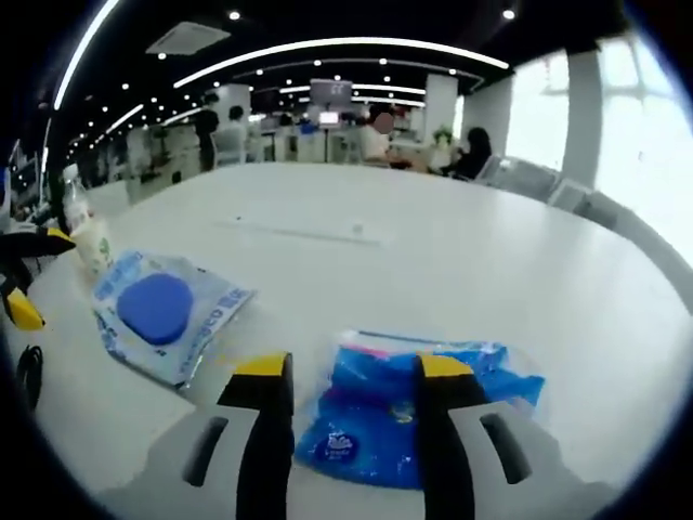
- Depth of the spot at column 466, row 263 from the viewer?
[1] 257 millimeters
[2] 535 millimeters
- 1
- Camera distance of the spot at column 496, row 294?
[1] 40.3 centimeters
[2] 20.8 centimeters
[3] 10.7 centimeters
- 2
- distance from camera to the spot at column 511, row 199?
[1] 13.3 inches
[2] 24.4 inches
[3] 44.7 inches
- 2
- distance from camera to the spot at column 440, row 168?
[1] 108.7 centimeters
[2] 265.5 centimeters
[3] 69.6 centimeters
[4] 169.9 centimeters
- 2
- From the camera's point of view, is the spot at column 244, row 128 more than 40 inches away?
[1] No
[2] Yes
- 2
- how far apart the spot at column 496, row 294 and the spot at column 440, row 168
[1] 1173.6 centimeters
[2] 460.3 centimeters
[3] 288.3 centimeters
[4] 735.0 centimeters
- 3
